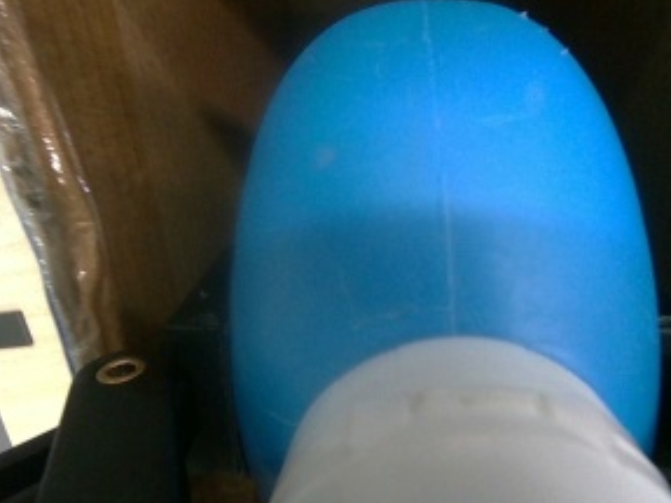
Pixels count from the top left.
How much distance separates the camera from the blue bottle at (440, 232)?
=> About 0.065 metres
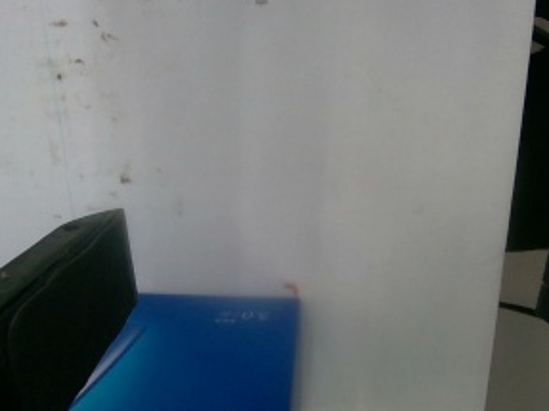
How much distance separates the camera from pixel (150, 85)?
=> About 0.269 metres
